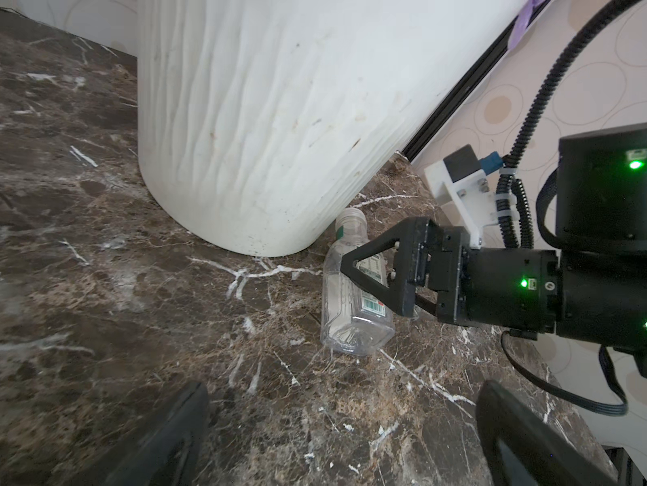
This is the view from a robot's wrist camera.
Can you tell me which is farther away, the bottle at (350, 311) or pixel (486, 148)? Answer: pixel (486, 148)
From where this photo was taken, how far away is pixel (338, 54) in centimetres? Leave out the unit. Answer: 14.3
Estimate the camera's range to pixel (420, 465). (in centimetres) Leave out the unit. Answer: 24.4
Report the depth value at pixel (152, 418). (in centimetres) Leave out the unit. Answer: 7.8
Distance of pixel (64, 365) from camera < 7 centimetres? Yes or no? Answer: No
Please tell me the depth of pixel (45, 350) as seen from the camera. (in centimetres) Leave out the unit. Answer: 17.1
How far is the bottle at (350, 311) from pixel (45, 350) in centimetres? Leave out the unit. Answer: 19.8
In this picture, how far from the camera is pixel (98, 117) in centimetres? Leave out the unit. Answer: 28.6
